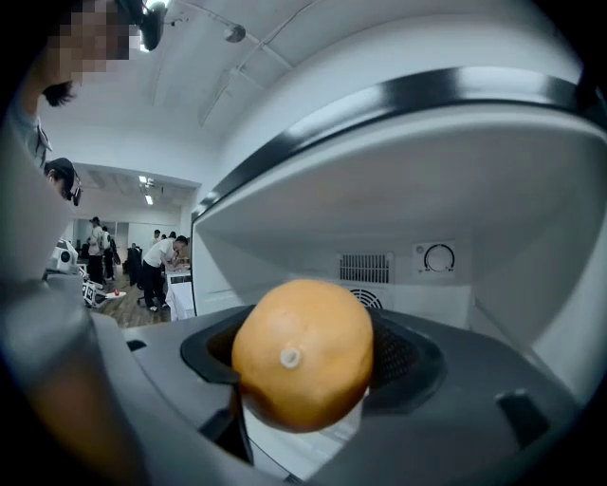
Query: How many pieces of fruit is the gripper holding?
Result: Just one.
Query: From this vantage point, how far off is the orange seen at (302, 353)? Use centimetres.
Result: 6.4cm.
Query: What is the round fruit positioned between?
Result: It is between the dark jaws of the gripper.
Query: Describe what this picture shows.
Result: A gripper holds an orange fruit in front of an open white compartment, with several people in a white room in the background.
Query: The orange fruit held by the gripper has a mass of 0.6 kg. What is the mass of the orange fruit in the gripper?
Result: The orange fruit has a mass of 0.6 kg.
